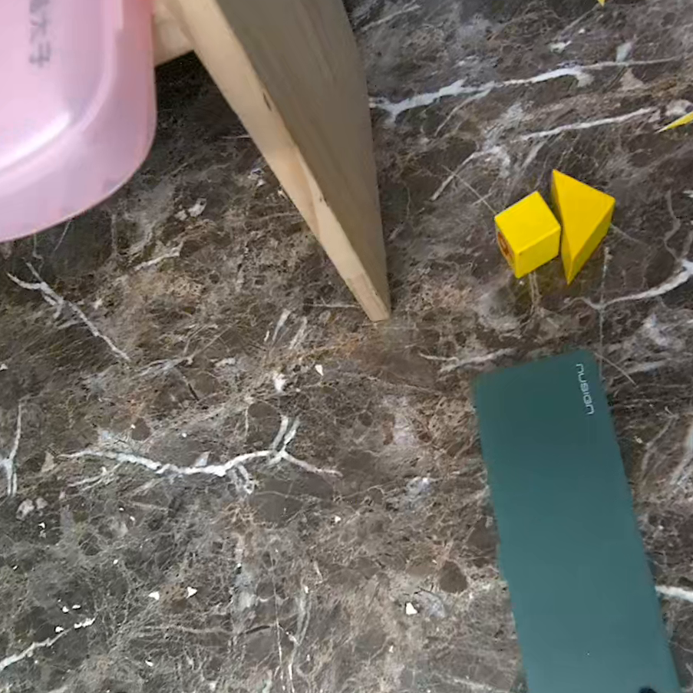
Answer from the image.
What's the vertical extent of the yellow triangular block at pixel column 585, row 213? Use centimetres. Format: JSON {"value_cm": 3.1}
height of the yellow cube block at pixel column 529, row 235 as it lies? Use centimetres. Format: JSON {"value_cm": 3.0}
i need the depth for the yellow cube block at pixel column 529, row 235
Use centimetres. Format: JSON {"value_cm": 30.3}
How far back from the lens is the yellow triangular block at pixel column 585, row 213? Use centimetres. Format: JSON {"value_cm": 29.5}
